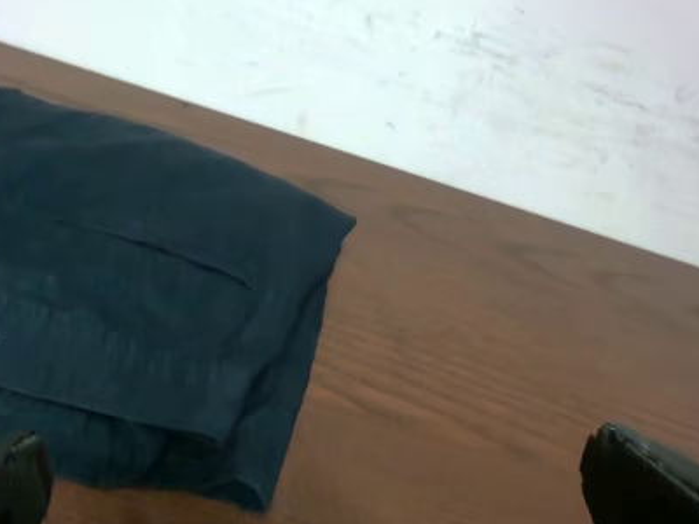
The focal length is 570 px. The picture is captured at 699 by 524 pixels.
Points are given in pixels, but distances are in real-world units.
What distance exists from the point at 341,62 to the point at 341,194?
13.4 cm

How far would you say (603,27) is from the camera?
51.3 cm

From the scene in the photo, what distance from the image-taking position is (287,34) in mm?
531

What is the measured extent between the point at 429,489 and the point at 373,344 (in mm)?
101

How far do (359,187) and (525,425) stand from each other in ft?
0.883

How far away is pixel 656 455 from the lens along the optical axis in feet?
0.272

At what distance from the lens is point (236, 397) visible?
10.06 inches

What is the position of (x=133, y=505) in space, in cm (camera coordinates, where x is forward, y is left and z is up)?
(23.2, 9.0, -10.2)

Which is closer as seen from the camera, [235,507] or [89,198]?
[235,507]

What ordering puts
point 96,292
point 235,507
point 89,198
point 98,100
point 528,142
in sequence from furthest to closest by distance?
point 528,142 → point 98,100 → point 89,198 → point 96,292 → point 235,507

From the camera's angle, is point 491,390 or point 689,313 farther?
point 689,313

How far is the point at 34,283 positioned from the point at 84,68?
38.7 cm

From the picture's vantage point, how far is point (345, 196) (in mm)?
513

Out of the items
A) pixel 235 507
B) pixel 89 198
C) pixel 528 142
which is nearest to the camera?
pixel 235 507

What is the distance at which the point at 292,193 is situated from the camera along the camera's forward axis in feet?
1.318

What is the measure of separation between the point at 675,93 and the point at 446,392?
39.0 cm

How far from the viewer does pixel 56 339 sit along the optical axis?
0.803ft

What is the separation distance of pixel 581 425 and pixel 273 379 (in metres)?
0.202

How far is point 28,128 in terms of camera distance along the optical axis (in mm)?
339

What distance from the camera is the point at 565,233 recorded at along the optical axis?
599 mm

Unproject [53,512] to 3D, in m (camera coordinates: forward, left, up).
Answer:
(0.218, 0.118, -0.100)

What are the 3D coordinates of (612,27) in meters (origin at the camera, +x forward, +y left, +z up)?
(0.513, -0.233, 0.209)

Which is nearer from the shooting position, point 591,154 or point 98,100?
point 98,100
